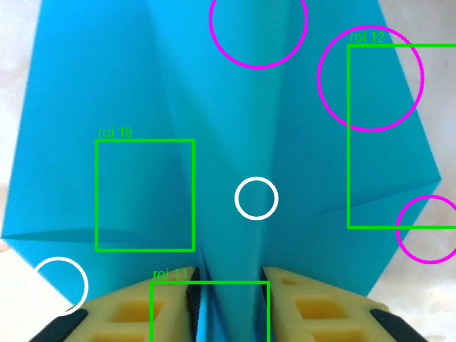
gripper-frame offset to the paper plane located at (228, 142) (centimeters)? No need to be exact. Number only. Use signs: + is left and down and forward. [0, -4, 1]
